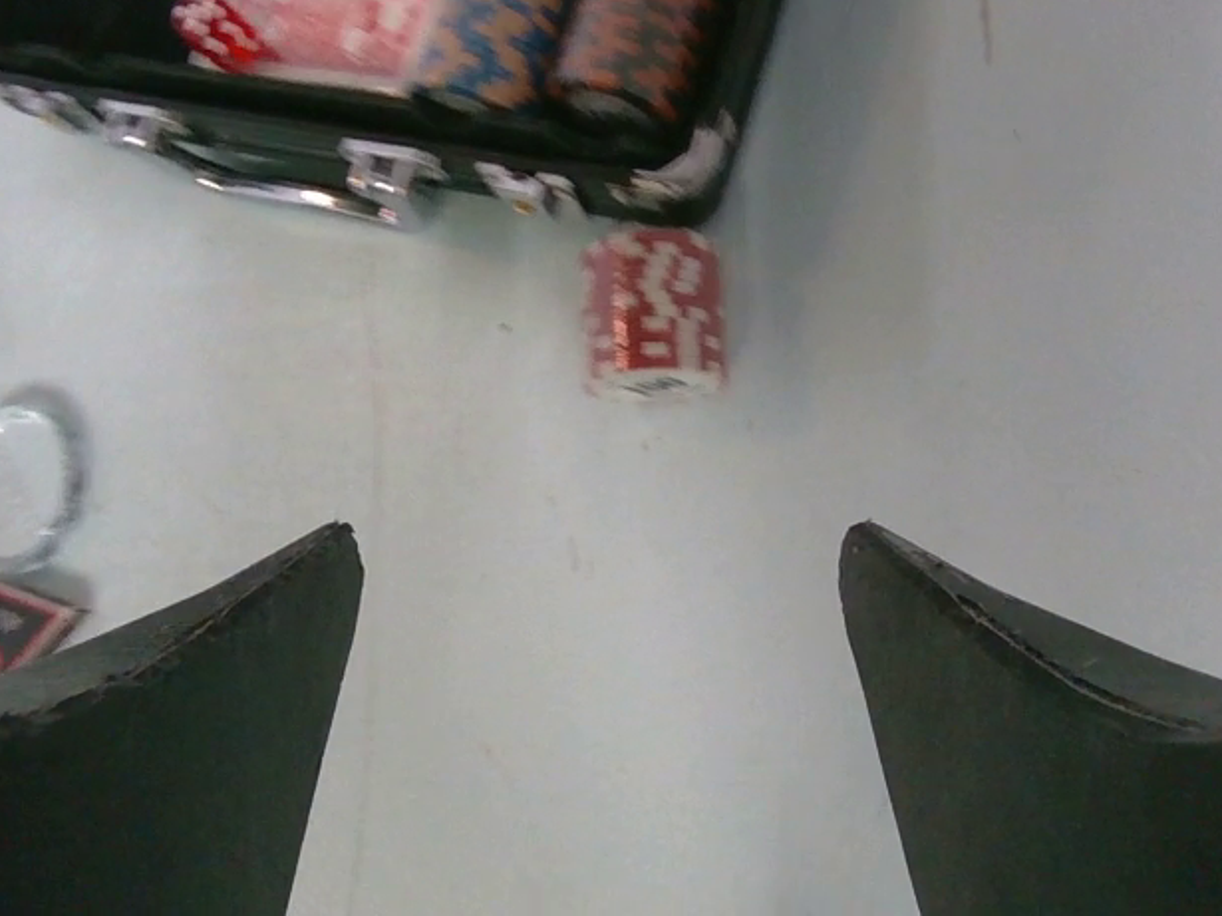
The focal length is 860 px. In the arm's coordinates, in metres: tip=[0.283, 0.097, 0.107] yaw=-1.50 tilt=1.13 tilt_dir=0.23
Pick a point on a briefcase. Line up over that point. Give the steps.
Briefcase: at (336, 150)
Spot straight below the gripper: (713, 577)
Error right in the picture ≈ -0.105 m
Error up in the picture ≈ 0.132 m
Picture right, in the arm's axes = (cos(yaw), sin(yaw)) = (cos(-1.50), sin(-1.50)) = (0.071, -0.997)
Picture up, in the arm's axes = (-sin(yaw), cos(yaw)) = (0.997, 0.071)
Move = error right × picture right + error up × picture up = -0.105 × (0.071, -0.997) + 0.132 × (0.997, 0.071) = (0.124, 0.114) m
Goal = tip + move = (0.283, 0.097) + (0.124, 0.114) = (0.407, 0.211) m
Length of the move = √(0.124² + 0.114²) = 0.168 m
Already lined up (within 0.02 m)? 0.168 ≥ 0.02, so no
